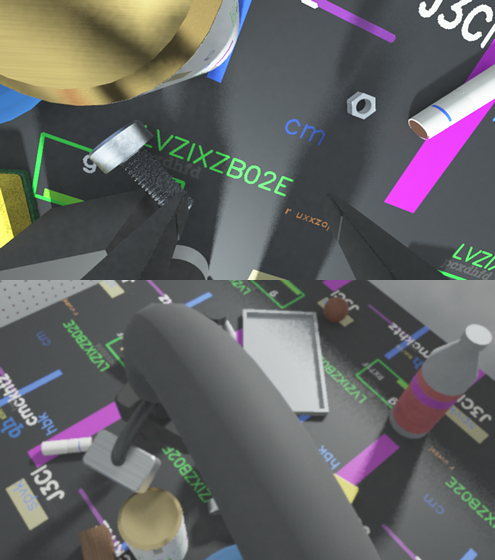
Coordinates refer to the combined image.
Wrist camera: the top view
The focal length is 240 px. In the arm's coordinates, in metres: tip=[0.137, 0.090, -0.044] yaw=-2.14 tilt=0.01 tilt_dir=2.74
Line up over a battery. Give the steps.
Battery: pixel (455, 105)
Where the gripper would land: (252, 165)
Gap right in the picture ≈ 0.131 m
Gap up in the picture ≈ 0.053 m
Picture right, in the arm's axes = (cos(yaw), sin(yaw)) = (cos(-2.14), sin(-2.14)) = (-0.539, -0.842)
Picture up, in the arm's axes = (-sin(yaw), cos(yaw)) = (0.842, -0.539)
Move = gap right · picture right + gap up · picture up = 0.131 · (-0.539, -0.842) + 0.053 · (0.842, -0.539) = (-0.026, -0.139) m
New position = tip + move = (0.137, 0.090) + (-0.026, -0.139) = (0.111, -0.049) m
Distance to move = √((-0.026)² + (-0.139)²) = 0.141 m
Lined up to begin with (within 0.02 m)? 0.141 ≥ 0.02, so no
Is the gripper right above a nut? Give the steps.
Nut: pixel (367, 107)
Where the gripper would land: (252, 165)
Gap right in the picture ≈ 0.079 m
Gap up in the picture ≈ 0.048 m
Picture right, in the arm's axes = (cos(yaw), sin(yaw)) = (cos(-2.14), sin(-2.14)) = (-0.539, -0.842)
Picture up, in the arm's axes = (-sin(yaw), cos(yaw)) = (0.842, -0.539)
Move = gap right · picture right + gap up · picture up = 0.079 · (-0.539, -0.842) + 0.048 · (0.842, -0.539) = (-0.002, -0.092) m
New position = tip + move = (0.137, 0.090) + (-0.002, -0.092) = (0.135, -0.002) m
Distance to move = √((-0.002)² + (-0.092)²) = 0.092 m
Lined up (within 0.02 m)? 0.092 ≥ 0.02, so no
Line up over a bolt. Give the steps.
Bolt: pixel (137, 161)
Where the gripper would land: (252, 165)
Gap right in the picture ≈ -0.077 m
Gap up in the picture ≈ 0.013 m
Picture right, in the arm's axes = (cos(yaw), sin(yaw)) = (cos(-2.14), sin(-2.14)) = (-0.539, -0.842)
Picture up, in the arm's axes = (-sin(yaw), cos(yaw)) = (0.842, -0.539)
Move = gap right · picture right + gap up · picture up = -0.077 · (-0.539, -0.842) + 0.013 · (0.842, -0.539) = (0.052, 0.058) m
New position = tip + move = (0.137, 0.090) + (0.052, 0.058) = (0.189, 0.148) m
Distance to move = √(0.052² + 0.058²) = 0.078 m
Lined up to begin with (within 0.02 m)? 0.078 ≥ 0.02, so no
